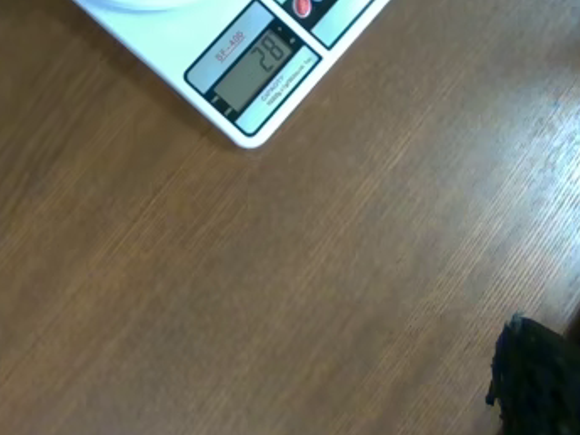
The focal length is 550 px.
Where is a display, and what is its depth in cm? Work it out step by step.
Location: (268, 54)
Endpoints: (226, 101), (282, 39)
Span in the image = √((282 − 226)² + (101 − 39)²) = 84 px
Actual span ≈ 5.1 cm
Distance = focal length × actual span / span in the image = 550 × 5.1 / 84 = 33.4 cm
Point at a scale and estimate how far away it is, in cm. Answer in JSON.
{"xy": [241, 22], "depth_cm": 33.1}
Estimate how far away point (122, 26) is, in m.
0.325
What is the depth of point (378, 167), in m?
0.343
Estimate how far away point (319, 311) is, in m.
0.328
